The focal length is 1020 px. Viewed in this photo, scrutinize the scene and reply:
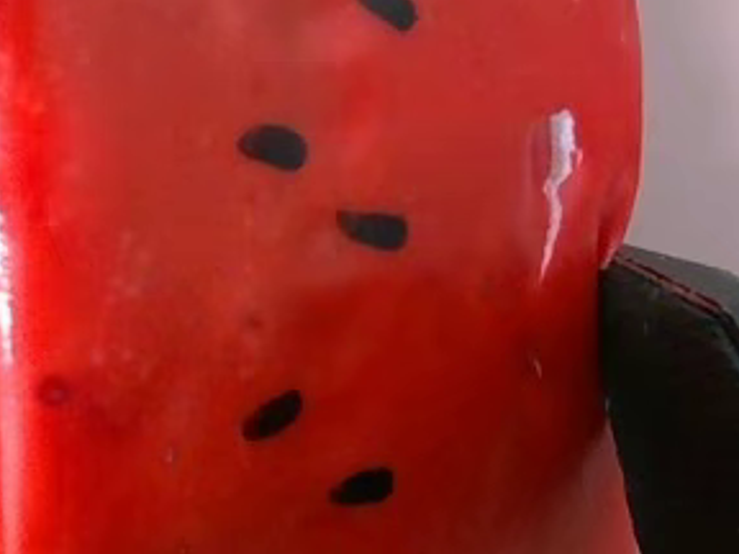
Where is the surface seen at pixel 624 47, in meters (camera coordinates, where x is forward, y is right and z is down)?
(0.096, 0.023, -0.021)

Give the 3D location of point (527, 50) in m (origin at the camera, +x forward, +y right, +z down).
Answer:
(0.086, 0.013, -0.019)

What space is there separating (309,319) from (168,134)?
0.052ft

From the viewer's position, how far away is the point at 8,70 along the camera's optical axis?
0.059m

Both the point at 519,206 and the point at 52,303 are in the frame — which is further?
the point at 519,206

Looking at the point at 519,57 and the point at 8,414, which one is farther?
the point at 519,57

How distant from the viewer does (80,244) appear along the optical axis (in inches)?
2.38

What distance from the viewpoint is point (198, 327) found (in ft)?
0.209

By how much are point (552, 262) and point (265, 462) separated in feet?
0.107

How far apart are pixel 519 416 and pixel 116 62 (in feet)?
0.144

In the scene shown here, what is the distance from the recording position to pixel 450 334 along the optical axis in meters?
0.079

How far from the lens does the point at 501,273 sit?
0.083m

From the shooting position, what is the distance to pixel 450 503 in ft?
0.265

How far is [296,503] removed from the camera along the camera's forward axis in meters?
0.070

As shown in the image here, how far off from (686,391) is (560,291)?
13 mm

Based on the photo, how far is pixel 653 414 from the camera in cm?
8.5

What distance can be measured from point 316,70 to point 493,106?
1.7 centimetres

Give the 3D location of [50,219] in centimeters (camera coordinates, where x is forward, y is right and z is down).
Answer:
(6.0, -1.9, -0.3)

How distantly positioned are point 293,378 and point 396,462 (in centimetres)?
1.2

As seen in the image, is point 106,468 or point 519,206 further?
point 519,206

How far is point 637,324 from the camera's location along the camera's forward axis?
86 millimetres
